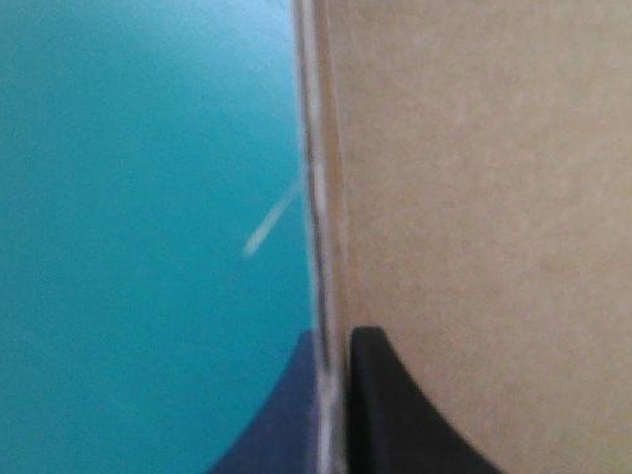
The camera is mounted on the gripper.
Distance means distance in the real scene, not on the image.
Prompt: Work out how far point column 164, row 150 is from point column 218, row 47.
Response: Approximately 2.8 inches

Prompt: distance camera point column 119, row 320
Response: Approximately 16.4 inches

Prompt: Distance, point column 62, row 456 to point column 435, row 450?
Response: Approximately 16.9 inches

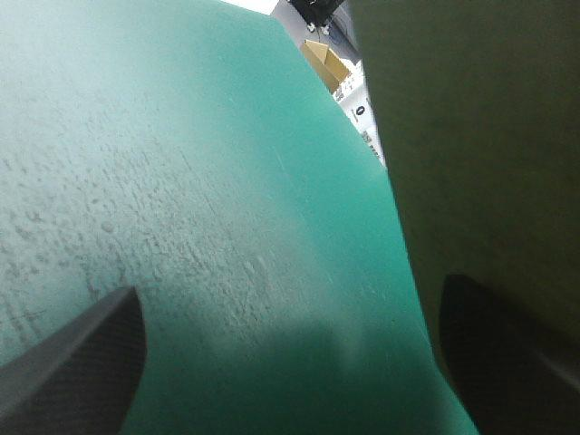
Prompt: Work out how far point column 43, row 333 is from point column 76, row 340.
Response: Approximately 1.2 inches

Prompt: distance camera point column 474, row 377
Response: Approximately 4.0 inches

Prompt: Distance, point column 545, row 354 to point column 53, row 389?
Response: Approximately 3.3 inches

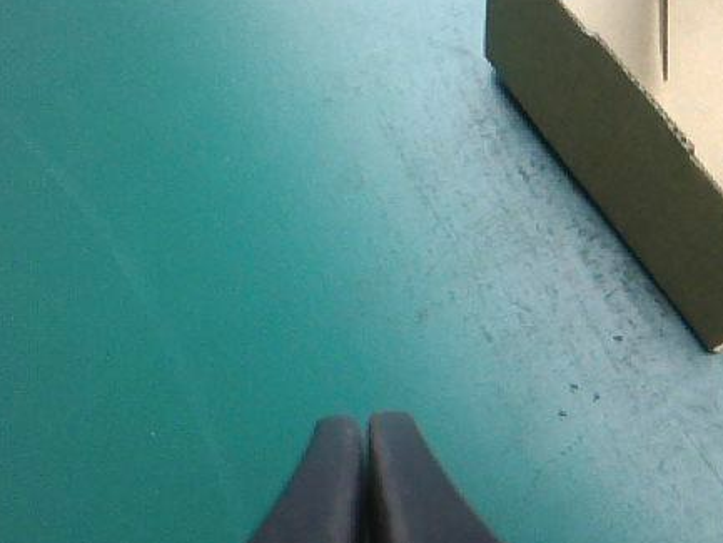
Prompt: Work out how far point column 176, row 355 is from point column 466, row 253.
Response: Approximately 6.2 inches

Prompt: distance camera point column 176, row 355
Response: Approximately 16.8 inches

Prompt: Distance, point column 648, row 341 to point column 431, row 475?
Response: Approximately 11.8 inches

